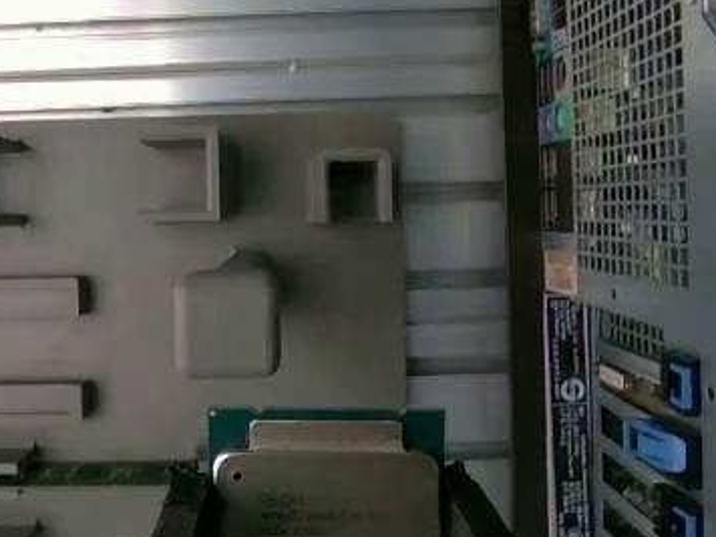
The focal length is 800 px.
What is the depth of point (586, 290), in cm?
29.5
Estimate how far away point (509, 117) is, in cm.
34.3
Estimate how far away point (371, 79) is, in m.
0.36
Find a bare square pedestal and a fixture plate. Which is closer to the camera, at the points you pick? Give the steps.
Bare square pedestal: pixel (228, 322), depth ≈ 22.0 cm
Fixture plate: pixel (97, 393), depth ≈ 36.2 cm
Comparison: 22.0 < 36.2
Answer: bare square pedestal
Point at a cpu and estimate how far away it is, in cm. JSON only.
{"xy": [328, 533], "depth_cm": 15.1}
